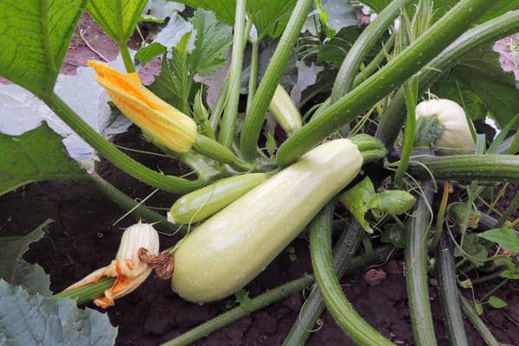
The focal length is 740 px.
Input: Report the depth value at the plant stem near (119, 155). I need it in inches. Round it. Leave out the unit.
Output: 25
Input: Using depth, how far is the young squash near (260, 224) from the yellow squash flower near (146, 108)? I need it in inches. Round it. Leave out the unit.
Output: 6
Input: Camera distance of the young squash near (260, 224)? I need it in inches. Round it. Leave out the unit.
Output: 27
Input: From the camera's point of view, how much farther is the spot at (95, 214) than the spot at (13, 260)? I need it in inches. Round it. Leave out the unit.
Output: 5
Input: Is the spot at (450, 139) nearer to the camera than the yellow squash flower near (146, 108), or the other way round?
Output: yellow squash flower near (146, 108)
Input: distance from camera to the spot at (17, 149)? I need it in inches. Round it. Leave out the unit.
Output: 24
